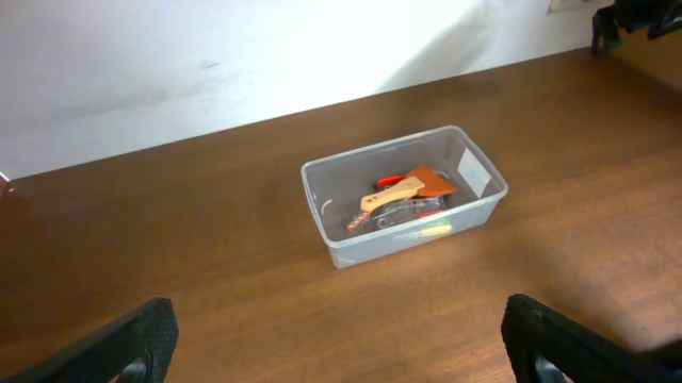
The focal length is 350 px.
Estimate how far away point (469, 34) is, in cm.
87.2
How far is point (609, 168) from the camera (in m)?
0.707
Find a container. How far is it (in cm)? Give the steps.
Location: (342, 175)
Opposite edges: (392, 140), (422, 243)
Apparent span = sqrt((422 - 392)^2 + (243 - 140)^2) = 107 px
True span ≈ 19.6 cm
Distance = focal length * true span / apparent span = 350 * 19.6 / 107 = 64.1 cm
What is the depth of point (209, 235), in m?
0.653
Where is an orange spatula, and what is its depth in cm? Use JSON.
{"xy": [422, 184], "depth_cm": 64.8}
